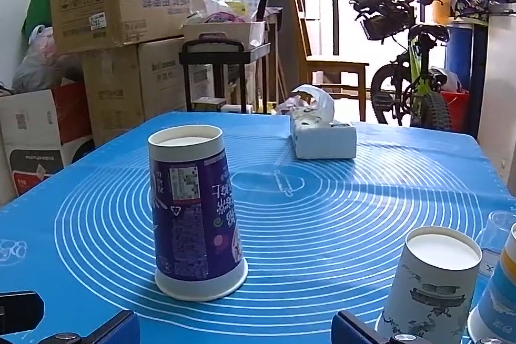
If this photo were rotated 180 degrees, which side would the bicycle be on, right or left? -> left
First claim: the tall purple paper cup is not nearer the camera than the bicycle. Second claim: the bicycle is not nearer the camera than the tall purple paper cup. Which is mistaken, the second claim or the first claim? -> the first claim
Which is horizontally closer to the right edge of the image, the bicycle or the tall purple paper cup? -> the bicycle
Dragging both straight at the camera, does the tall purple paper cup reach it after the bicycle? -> no
